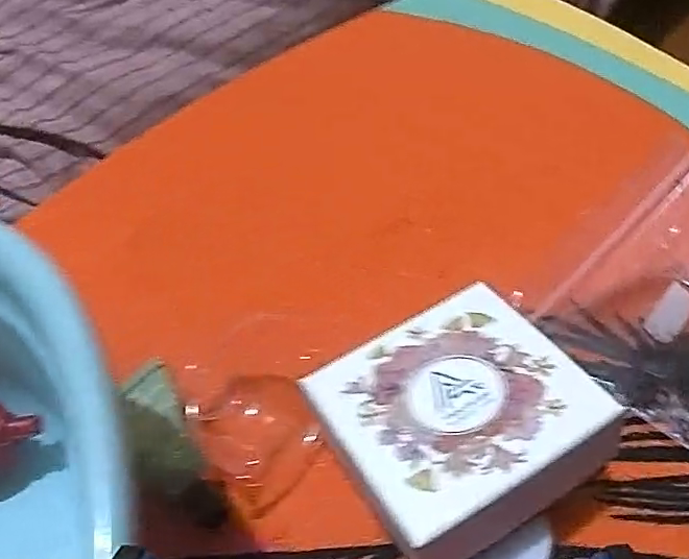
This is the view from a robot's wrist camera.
What's the z-distance of point (505,21) from the camera (centimeters)? Digits only.
38.5
delta depth point (451,153) vs point (627,269) (centimeters)? Digits only.
8.8
I'd like to know the distance between point (627,269) and point (505,21). I need it in centimeters. Digits only.
23.2
Less than 9 cm from the camera: is that where point (332,374) is?
no
How far from the camera would you say point (388,141) is (centimeters)? Digits only.
32.0
In this picture, how far from the camera is point (259,262) (centimeters)? Digits only.
28.1
